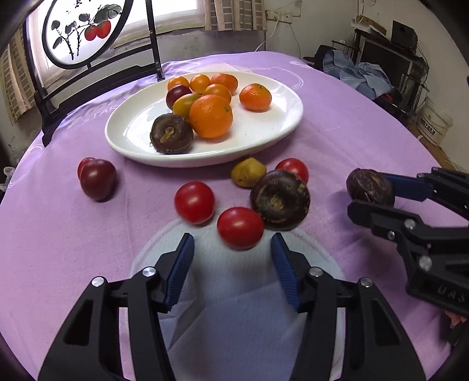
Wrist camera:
Is the red tomato at pixel <240, 228> less than 2 centimeters wide? Yes or no?
No.
Could you check if the dark plum is to the left or right of the red tomato at pixel <240, 228> in this image?
Left.
Please state how far the red tomato at pixel <240, 228> has to travel left/right, up/down and forward/back, in directions relative to the camera, to get to the dark wrinkled fruit at pixel <171, 133>. Roughly is fine.
Left: 6 centimeters / up: 8 centimeters / forward: 4 centimeters.
